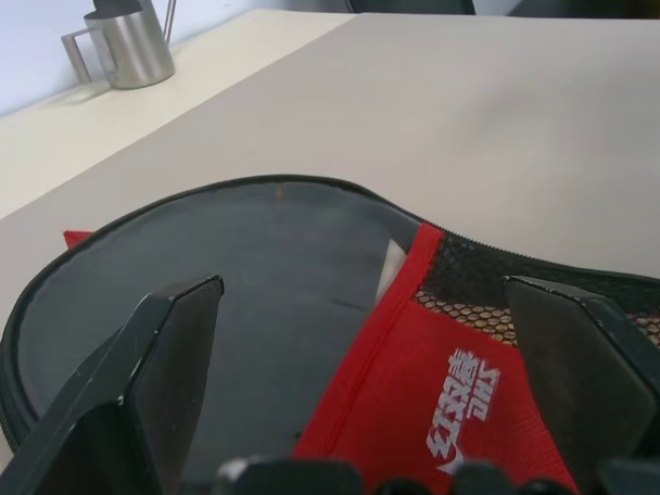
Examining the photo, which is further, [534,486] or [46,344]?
[46,344]

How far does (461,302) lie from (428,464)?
66 millimetres

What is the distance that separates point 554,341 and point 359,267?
118mm

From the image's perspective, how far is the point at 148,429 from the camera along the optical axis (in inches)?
2.45

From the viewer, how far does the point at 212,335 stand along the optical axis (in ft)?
0.316

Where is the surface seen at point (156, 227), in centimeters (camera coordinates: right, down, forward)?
(-9.6, -1.1, 23.6)

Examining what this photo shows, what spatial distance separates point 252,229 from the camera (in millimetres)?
226

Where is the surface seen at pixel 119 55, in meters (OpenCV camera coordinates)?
(-0.238, -0.217, 0.479)

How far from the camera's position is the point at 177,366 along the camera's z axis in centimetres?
7.3

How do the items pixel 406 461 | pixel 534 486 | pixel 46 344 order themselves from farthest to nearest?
1. pixel 46 344
2. pixel 406 461
3. pixel 534 486

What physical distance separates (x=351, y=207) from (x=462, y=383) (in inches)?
4.66

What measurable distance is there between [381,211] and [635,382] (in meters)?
0.167

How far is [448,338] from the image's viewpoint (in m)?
0.150

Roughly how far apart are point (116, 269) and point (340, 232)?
11.4 centimetres

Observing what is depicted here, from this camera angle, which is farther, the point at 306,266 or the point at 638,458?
the point at 306,266

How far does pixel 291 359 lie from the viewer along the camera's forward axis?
159 millimetres

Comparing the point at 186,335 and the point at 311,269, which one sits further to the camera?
the point at 311,269

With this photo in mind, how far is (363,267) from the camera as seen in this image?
195mm

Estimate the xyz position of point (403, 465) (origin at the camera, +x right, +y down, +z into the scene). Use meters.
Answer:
(0.021, 0.061, 0.118)

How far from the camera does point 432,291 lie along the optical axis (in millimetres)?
170

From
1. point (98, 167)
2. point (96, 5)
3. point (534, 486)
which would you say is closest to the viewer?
point (534, 486)

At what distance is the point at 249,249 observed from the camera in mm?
215
